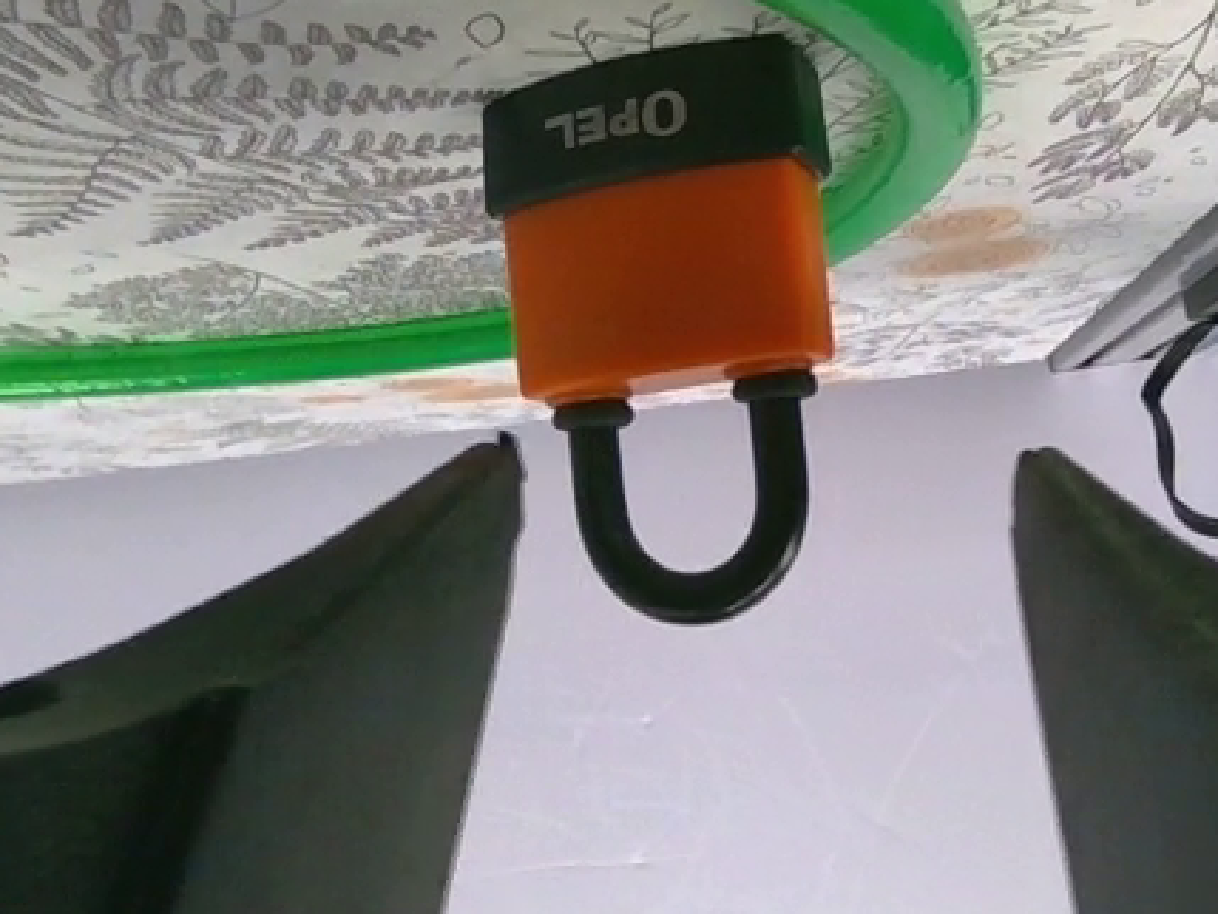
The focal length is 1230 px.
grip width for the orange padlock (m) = 0.042
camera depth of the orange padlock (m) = 0.155
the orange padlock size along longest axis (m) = 0.073
